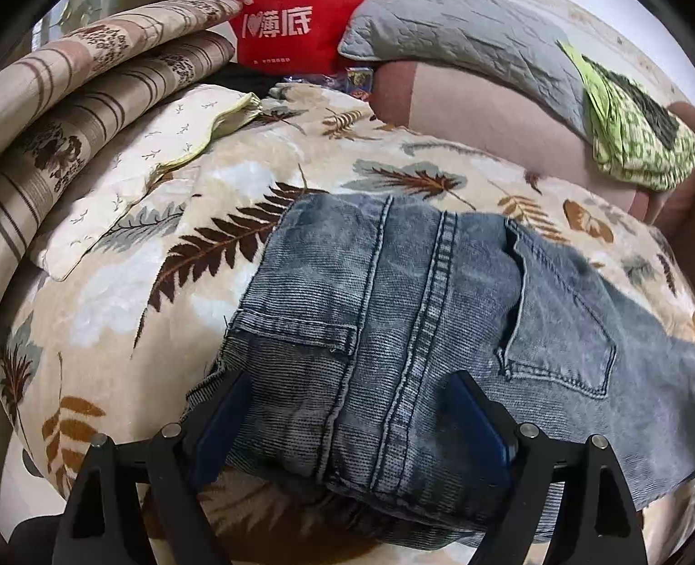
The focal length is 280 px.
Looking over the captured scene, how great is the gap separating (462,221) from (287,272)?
0.105m

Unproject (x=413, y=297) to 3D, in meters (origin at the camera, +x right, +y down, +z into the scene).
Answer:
(0.030, 0.007, 0.125)

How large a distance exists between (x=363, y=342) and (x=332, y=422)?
0.036 m

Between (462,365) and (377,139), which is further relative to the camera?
(377,139)

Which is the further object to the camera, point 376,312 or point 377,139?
point 377,139

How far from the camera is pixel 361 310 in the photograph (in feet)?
0.404

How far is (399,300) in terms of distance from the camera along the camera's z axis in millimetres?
125

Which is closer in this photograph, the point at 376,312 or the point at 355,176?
the point at 376,312

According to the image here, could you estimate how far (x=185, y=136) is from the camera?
12.33 inches

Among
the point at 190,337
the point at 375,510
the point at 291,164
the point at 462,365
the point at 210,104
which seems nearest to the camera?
the point at 375,510

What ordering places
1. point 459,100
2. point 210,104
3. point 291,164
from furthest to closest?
point 459,100, point 210,104, point 291,164

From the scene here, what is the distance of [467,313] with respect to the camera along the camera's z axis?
0.120 meters

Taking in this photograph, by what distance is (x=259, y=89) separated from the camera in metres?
0.509

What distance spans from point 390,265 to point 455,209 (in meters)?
0.174

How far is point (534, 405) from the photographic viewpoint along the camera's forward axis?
95 mm

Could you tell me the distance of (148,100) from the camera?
0.839 ft

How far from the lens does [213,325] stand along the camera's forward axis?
0.485 ft

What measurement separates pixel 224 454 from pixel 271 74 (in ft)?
2.388

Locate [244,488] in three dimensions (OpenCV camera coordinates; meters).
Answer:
(-0.045, 0.088, 0.090)

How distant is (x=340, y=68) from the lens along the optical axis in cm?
49.5

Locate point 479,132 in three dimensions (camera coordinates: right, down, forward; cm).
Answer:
(27.8, -32.4, 48.5)

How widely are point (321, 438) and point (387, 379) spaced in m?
0.035

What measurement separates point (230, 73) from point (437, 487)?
28.32 inches
